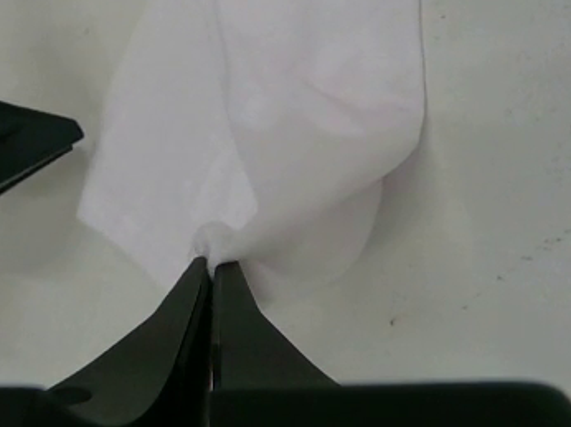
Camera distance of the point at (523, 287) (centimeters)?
Somewhere near 23.6 centimeters.
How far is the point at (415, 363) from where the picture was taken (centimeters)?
Roughly 25.6 centimeters from the viewpoint.
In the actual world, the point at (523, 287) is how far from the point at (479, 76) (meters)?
They're about 0.084 meters apart.
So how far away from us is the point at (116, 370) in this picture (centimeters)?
Estimated at 8.4 centimeters.
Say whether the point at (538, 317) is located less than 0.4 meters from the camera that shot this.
Yes.
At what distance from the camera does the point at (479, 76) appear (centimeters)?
It's 25.9 centimeters away.
